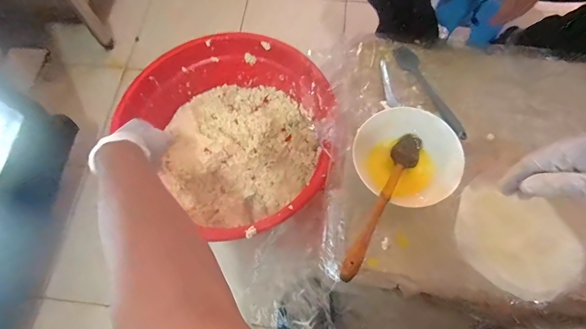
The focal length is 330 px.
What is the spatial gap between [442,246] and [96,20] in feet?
3.15

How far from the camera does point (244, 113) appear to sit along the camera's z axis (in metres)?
0.79

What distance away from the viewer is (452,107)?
549 mm

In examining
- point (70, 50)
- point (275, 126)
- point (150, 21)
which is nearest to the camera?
point (275, 126)

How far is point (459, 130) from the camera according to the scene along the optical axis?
0.54 metres

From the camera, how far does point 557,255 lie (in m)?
0.47

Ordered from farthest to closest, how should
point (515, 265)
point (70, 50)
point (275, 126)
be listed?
point (70, 50)
point (275, 126)
point (515, 265)

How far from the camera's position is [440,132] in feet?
1.59

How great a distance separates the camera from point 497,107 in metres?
0.56

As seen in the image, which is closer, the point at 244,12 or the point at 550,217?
the point at 550,217

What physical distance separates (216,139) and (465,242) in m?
0.52

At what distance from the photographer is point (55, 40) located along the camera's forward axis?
0.93 m

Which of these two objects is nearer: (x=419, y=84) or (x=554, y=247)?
(x=554, y=247)

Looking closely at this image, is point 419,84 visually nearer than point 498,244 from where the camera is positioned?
No

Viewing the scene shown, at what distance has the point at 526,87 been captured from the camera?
560 millimetres

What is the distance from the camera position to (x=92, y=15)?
854 millimetres

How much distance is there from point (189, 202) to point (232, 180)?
102 mm

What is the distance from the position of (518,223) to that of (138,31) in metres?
1.06

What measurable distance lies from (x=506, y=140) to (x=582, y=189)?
0.27m

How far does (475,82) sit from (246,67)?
47.3 centimetres

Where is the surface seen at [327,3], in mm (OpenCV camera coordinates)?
(103, -475, 977)

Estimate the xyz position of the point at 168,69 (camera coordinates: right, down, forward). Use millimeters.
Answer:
(-267, -205, 711)

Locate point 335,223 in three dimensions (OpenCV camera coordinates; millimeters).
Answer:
(64, 90, 498)
